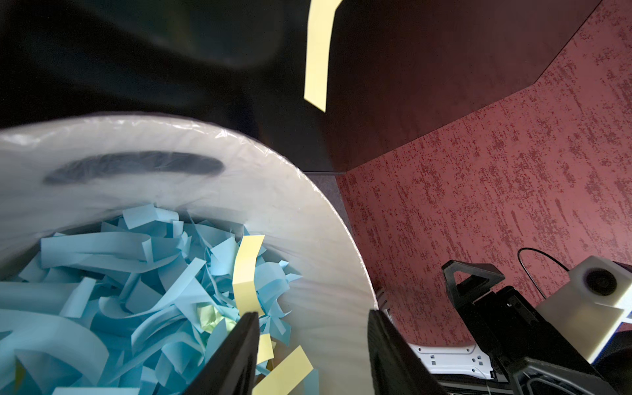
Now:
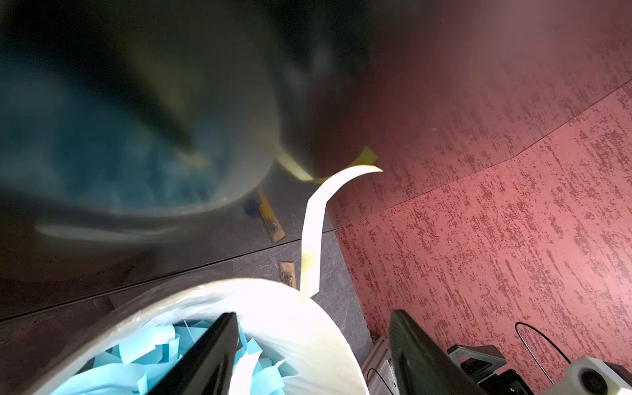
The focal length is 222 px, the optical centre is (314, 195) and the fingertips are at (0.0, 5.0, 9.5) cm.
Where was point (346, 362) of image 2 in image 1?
[349, 256]
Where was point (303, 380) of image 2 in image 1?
[306, 280]
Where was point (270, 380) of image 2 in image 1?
[274, 270]
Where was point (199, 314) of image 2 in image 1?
[204, 209]
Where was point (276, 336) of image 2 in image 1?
[280, 238]
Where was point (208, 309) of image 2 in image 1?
[211, 197]
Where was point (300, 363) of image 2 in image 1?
[302, 264]
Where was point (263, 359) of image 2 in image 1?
[267, 258]
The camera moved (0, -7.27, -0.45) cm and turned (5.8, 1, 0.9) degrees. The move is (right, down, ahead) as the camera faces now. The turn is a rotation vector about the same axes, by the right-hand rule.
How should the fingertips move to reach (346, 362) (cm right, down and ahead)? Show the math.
Same point in image 1: (349, 256)
Lens distortion: small, but non-square pixels can throw off triangulation
Estimated depth: about 20.8 cm
Right of the camera: about 3.0 cm
Down from the camera: about 14.7 cm
Offset = (right, down, depth) - fingertips = (3.0, 14.7, 20.8) - (0.0, 5.0, 9.5) = (3.0, 9.7, 11.3) cm
Would closing now pinch that exact spot? no
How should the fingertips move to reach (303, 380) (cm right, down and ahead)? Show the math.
Same point in image 1: (306, 280)
Lens distortion: small, but non-square pixels can throw off triangulation
Estimated depth: about 23.4 cm
Right of the camera: about -1.1 cm
Down from the camera: about 18.2 cm
Offset = (right, down, depth) - fingertips = (-1.1, 18.2, 23.4) - (0.0, 5.0, 9.5) = (-1.1, 13.2, 13.9) cm
Would closing now pinch that exact spot? no
